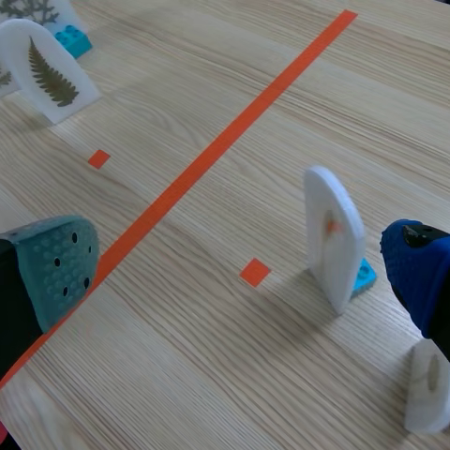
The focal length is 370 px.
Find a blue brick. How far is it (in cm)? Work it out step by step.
Position in the image: (72, 39)
Edges: (63, 29), (86, 51)
Span in pixels = √((86 - 63)² + (51 - 29)²) = 32 px
Real span ≈ 4.0 cm
Depth = focal length × real span / span in pixels = 370 × 4.0 / 32 = 46.2 cm
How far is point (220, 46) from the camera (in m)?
0.445
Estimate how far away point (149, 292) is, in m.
0.309
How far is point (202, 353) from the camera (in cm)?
28.1
